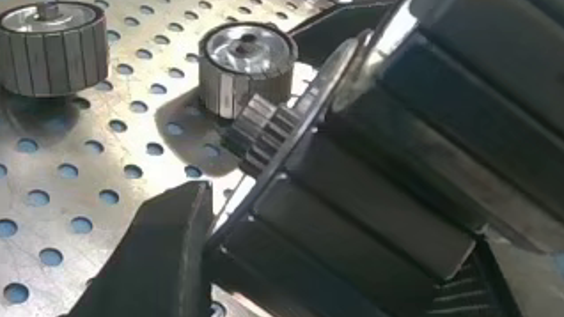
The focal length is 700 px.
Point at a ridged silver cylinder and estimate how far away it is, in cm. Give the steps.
Location: (50, 43)
Edges: (50, 2), (50, 96)
Apparent size = 96 - 2 = 94 px
Real size ≈ 3.0 cm
Distance = focal length × real size / apparent size = 700 × 3.0 / 94 = 22.3 cm
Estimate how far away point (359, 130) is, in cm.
6.7
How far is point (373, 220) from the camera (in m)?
0.072
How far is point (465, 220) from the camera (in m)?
0.069
